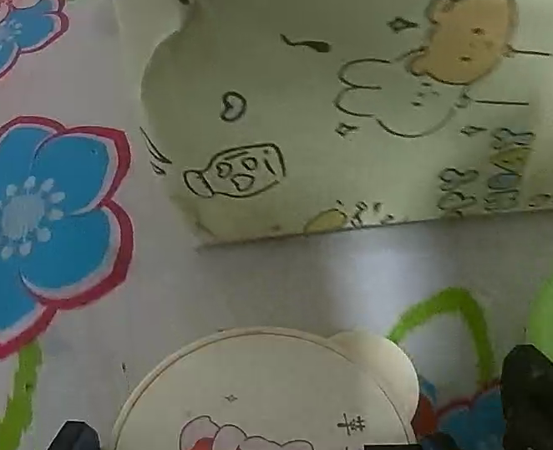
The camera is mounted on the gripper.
In this image, which is closer: pixel (105, 8) or pixel (353, 308)?
=> Of pixel (105, 8) and pixel (353, 308), the camera is closer to pixel (353, 308).
distance from camera to pixel (46, 270) (centimeters)?
=> In this image, the depth of pixel (46, 270) is roughly 15.0 centimeters.
In this picture, how far from the camera is pixel (514, 56) (centimeters)?
=> The depth of pixel (514, 56) is 9.3 centimeters.
Please estimate how far pixel (353, 308) lies from pixel (46, 270). Measure in centimeters.
=> The segment joining pixel (353, 308) and pixel (46, 270) has a length of 9.5 centimeters.
Based on this photo, what's the distance between pixel (446, 250) and pixel (514, 56) (centimeters)?
=> Pixel (446, 250) and pixel (514, 56) are 7.4 centimeters apart.
Tell me the distance from the camera to pixel (302, 314). Measure in centimeters.
=> The depth of pixel (302, 314) is 14.2 centimeters.
